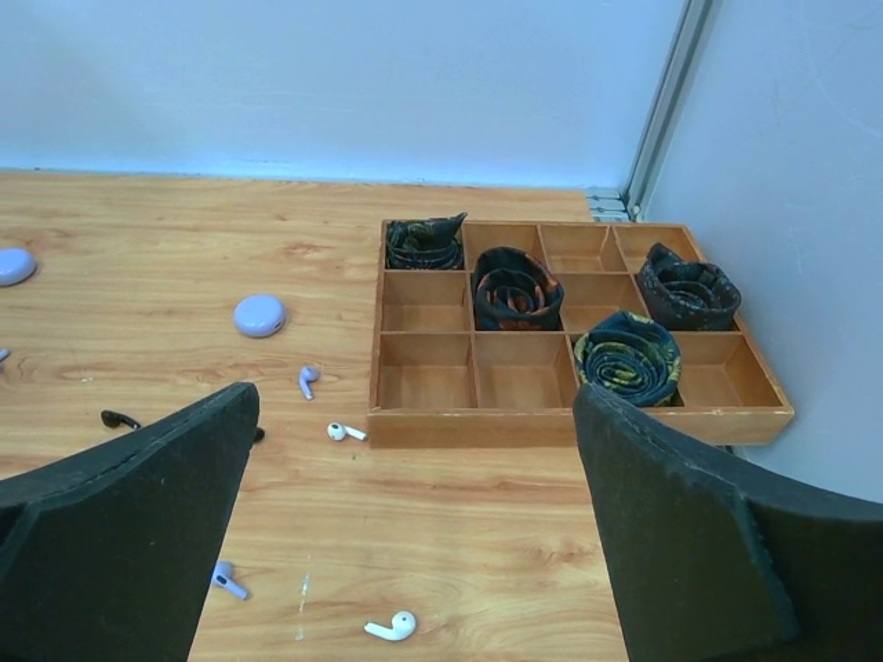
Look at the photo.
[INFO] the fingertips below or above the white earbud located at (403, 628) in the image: above
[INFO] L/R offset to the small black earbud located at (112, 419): left 10.6 inches
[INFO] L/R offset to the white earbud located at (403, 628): left 0.6 inches
